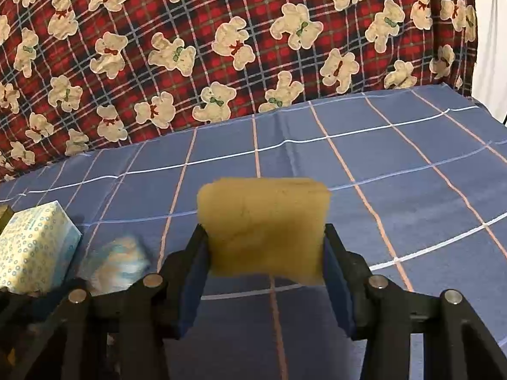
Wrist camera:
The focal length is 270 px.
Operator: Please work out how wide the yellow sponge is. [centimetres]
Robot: 5.3 centimeters
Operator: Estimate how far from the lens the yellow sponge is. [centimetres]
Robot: 10.4 centimeters
